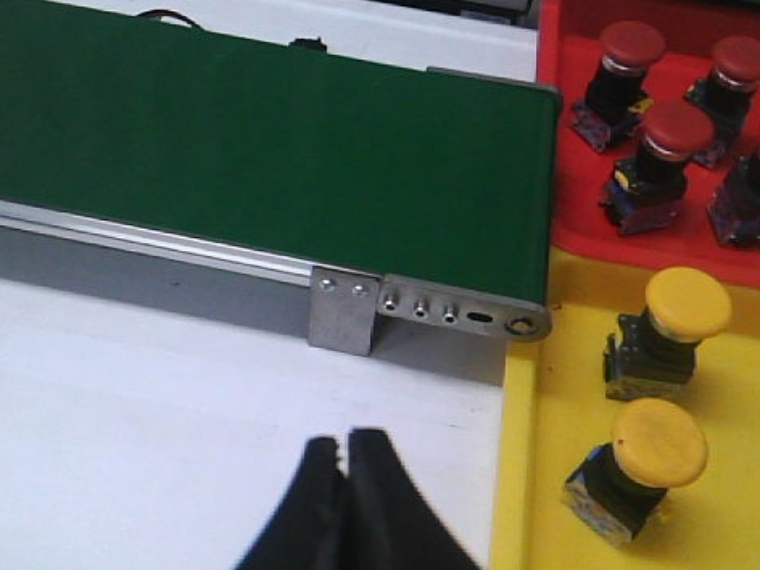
Rejecting the object shown lower in the frame, which of the yellow button seen at column 660, row 451 or the red button seen at column 631, row 44 would be chosen?
the red button
Which side, left or right, should the arm veer to deliberately nudge the red button seen at column 631, row 44?
right
